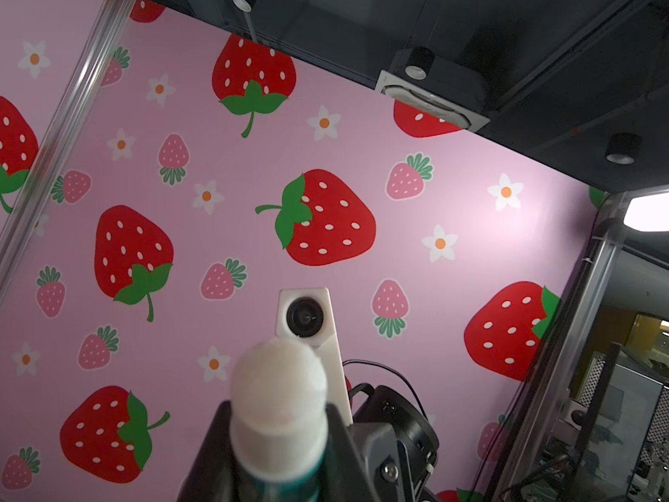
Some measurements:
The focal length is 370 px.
[INFO] sensor-to-white cap distance: 6.8 centimetres
[INFO] true width of the white cap: 1.7 centimetres
